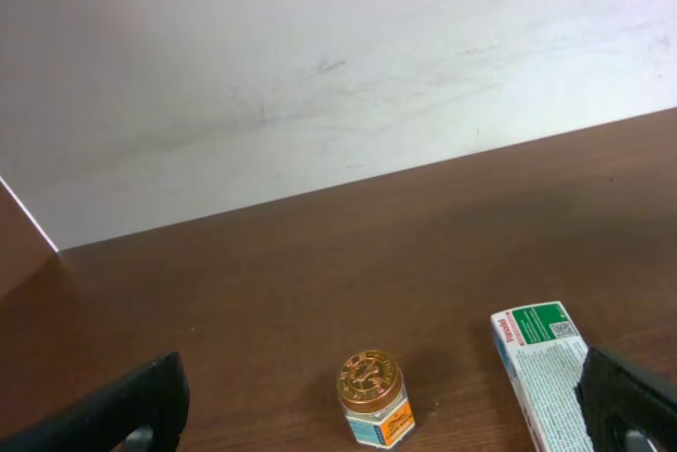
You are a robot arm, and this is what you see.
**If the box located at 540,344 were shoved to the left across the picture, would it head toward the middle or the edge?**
the middle

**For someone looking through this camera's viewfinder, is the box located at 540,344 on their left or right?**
right

